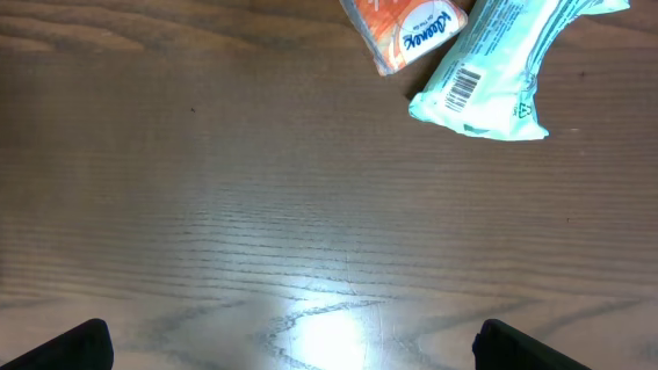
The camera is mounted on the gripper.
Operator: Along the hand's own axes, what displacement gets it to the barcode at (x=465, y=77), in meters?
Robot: right 0.102 meters, up 0.046 meters, forward 0.157 meters
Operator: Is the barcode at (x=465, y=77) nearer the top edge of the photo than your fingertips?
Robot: yes
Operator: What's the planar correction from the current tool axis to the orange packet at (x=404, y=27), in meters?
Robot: right 0.064 meters, up 0.072 meters
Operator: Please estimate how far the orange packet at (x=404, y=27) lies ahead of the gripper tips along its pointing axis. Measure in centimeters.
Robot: 16.0 centimeters
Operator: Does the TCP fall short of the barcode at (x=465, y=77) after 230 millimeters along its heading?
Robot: no
